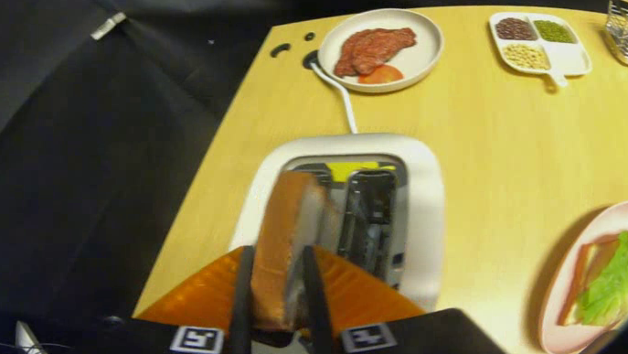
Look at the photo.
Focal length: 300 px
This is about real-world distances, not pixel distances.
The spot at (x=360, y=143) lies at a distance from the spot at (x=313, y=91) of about 314 millimeters.
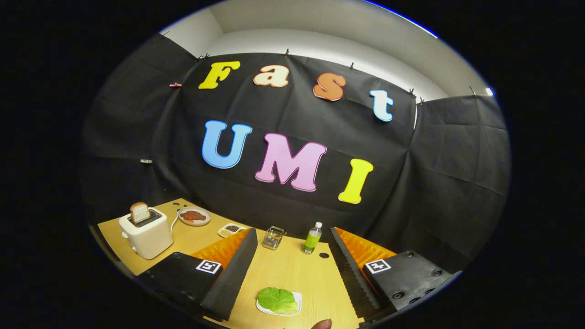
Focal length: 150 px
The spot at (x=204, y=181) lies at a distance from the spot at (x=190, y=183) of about 127 millimeters.
